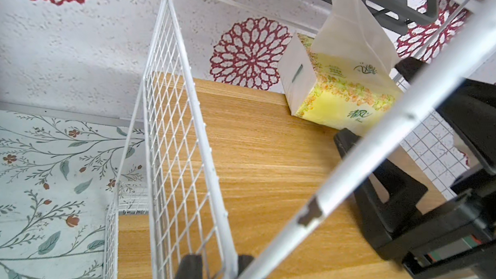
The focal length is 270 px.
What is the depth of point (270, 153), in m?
0.215
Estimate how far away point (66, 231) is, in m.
0.354
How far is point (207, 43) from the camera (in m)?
0.484
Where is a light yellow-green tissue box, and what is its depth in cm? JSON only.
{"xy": [341, 94], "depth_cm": 24.4}
